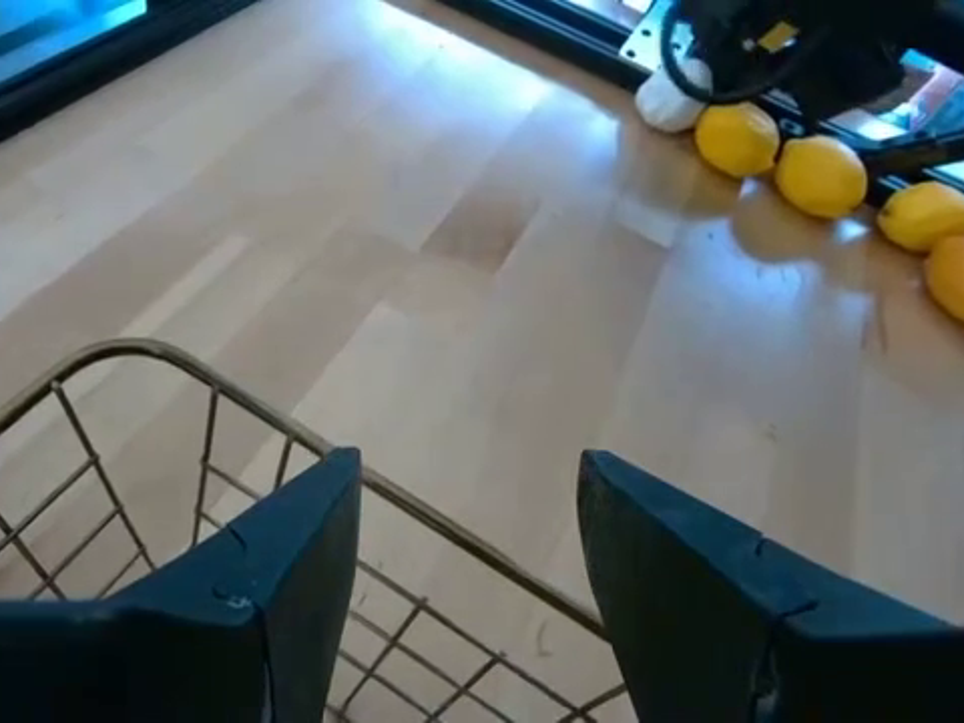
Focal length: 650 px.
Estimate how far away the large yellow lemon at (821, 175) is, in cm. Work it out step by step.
Actual size: about 6.0 cm
Opposite edges: (821, 137), (821, 217)
Apparent size = 217 - 137 = 80 px
Distance = focal length * actual size / apparent size = 650 * 6.0 / 80 = 48.8 cm
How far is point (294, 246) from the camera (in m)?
0.378
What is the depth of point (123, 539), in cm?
26.2
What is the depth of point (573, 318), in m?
0.391
